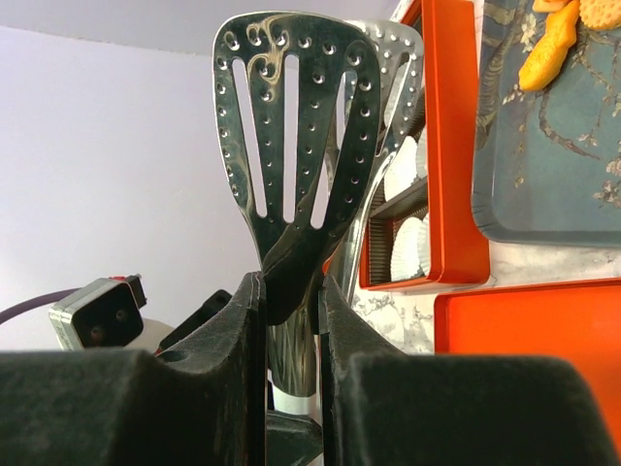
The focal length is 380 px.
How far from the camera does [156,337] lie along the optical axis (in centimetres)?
26.3

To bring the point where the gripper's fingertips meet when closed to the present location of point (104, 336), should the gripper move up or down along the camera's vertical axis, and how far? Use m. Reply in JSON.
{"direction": "down", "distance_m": 0.042}

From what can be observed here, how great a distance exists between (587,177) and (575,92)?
64mm

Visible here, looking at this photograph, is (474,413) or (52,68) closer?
(474,413)

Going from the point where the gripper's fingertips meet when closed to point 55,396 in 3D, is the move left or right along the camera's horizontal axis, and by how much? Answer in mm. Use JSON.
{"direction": "left", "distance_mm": 16}

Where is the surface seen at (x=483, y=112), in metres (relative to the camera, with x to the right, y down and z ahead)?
(0.163, -0.118, 0.361)

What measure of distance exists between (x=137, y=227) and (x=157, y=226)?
0.119 ft

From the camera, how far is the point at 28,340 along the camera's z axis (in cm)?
65.0

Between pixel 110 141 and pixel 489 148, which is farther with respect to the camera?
pixel 110 141

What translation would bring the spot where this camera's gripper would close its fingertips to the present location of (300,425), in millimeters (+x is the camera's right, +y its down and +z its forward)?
(0, 64, 17)

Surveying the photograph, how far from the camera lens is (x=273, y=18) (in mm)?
101

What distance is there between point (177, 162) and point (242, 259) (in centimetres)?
23.0

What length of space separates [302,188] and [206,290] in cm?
64.7

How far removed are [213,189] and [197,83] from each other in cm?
22.8

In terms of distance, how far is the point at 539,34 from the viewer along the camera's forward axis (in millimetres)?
309

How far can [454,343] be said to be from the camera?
399 millimetres

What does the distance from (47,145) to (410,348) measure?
72.9 centimetres

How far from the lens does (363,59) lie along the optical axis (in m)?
0.10

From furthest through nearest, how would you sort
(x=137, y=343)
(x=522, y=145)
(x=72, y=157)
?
(x=72, y=157), (x=522, y=145), (x=137, y=343)

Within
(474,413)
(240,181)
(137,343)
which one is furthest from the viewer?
(137,343)

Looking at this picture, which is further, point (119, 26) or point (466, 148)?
point (119, 26)

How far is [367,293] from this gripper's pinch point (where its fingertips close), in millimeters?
528

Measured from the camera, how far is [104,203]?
2.316ft

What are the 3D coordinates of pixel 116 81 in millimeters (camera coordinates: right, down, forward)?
(-390, -307, 747)

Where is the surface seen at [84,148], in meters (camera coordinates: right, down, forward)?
(-0.434, -0.167, 0.714)

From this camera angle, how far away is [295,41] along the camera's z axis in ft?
0.34

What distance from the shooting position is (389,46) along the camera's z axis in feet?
0.42
